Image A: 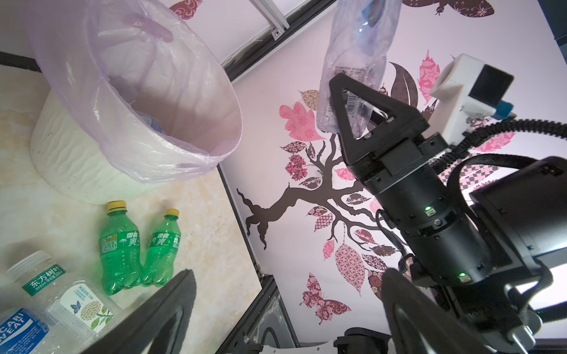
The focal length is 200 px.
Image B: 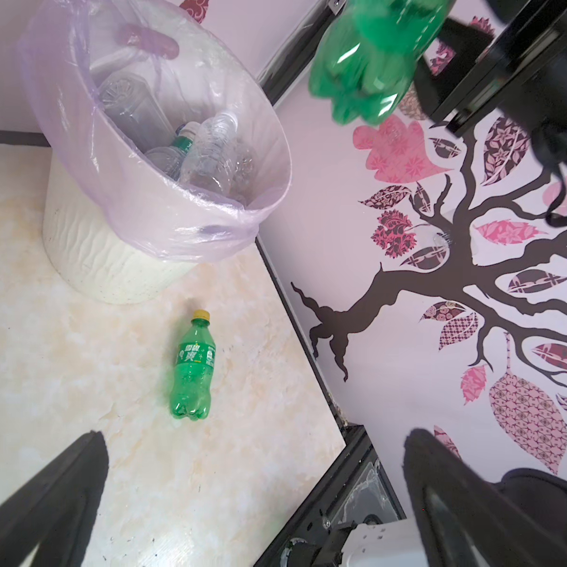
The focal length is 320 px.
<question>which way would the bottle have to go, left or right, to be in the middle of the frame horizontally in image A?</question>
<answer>right</answer>
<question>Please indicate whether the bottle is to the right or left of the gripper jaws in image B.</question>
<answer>left</answer>
